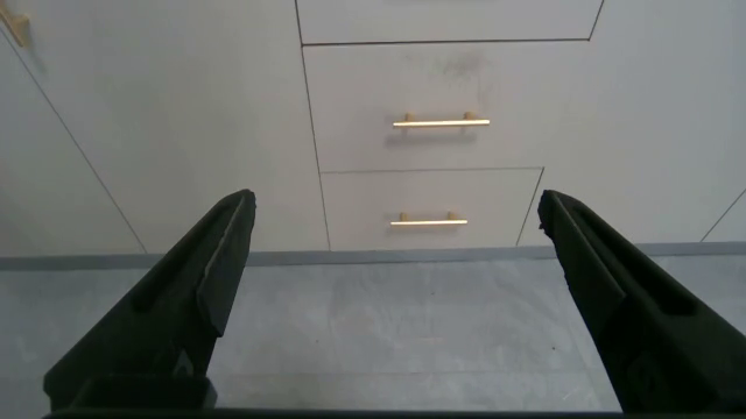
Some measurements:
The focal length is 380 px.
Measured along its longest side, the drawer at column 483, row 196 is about 0.365 meters.
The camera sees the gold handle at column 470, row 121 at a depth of 0.548 meters.
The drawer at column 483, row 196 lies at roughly 0.670 meters from the camera.
